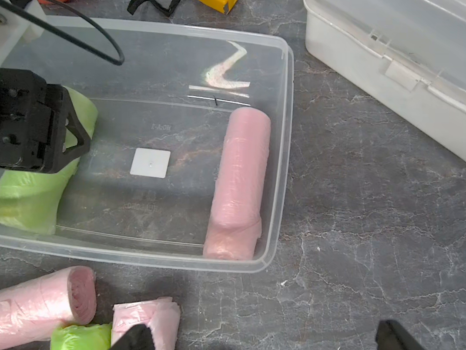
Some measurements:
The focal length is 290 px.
To push the green roll at pixel 31,198 toward the pink roll at pixel 238,181, should I put my hand on the left or right side of the green roll at pixel 31,198, as seen from the camera? Return JSON.
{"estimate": "left"}
On which side should I place a label so it sits over the green roll at pixel 31,198, right or left? Return JSON.
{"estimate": "left"}
